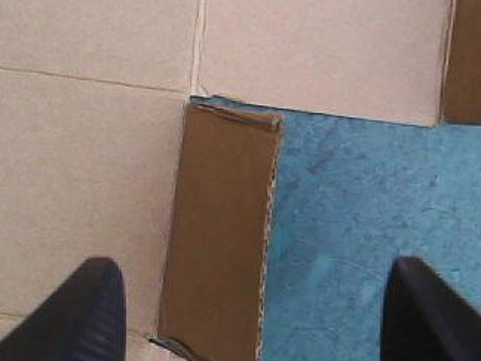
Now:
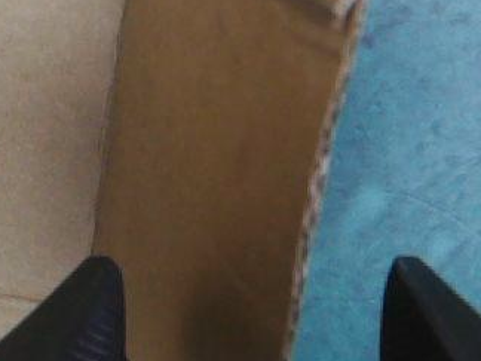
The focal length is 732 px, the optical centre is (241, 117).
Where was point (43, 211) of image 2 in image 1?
[134, 278]
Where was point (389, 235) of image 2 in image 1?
[337, 285]
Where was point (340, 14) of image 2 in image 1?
[274, 124]
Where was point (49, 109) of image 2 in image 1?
[139, 216]
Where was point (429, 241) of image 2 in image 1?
[361, 288]
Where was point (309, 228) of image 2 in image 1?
[264, 210]
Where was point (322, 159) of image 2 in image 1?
[267, 181]
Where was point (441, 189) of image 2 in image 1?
[363, 255]
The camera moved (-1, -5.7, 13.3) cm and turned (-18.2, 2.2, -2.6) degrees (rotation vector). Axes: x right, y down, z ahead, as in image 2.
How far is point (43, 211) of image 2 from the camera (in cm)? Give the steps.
Match in image 1: (134, 278)
Lens distortion: small
With the camera's turn undone = (134, 278) rotated by (18.2, -2.2, 2.6) degrees = (105, 37)
Shift in y = 37 - 211 = -174 px
Pixels from centre = 37 - 117 = -80 px
Depth = (focal length * move down - pixels from centre * move ahead) / shift = (732 * (-5.7) - (-80) * 13.3) / (-174) = (-4172.4 - (-1064)) / (-174) = -3108.4 / (-174) = 17.9 cm
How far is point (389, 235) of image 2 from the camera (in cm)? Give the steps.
Match in image 1: (337, 285)
Lens distortion: small
With the camera's turn undone = (337, 285) rotated by (18.2, -2.2, 2.6) degrees = (304, 53)
Shift in y = 53 - 235 = -182 px
Pixels from centre = 53 - 117 = -64 px
Depth = (focal length * move down - pixels from centre * move ahead) / shift = (732 * (-5.7) - (-64) * 13.3) / (-182) = (-4172.4 - (-851.2)) / (-182) = -3321.2 / (-182) = 18.2 cm
